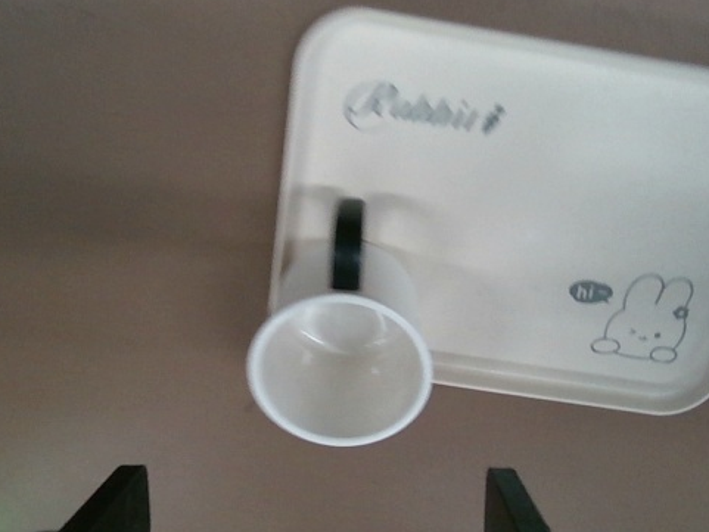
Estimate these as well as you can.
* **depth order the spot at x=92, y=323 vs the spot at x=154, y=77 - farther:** spot at x=92, y=323
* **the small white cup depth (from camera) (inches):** 14.5
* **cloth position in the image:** not found
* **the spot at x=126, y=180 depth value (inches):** 13.6
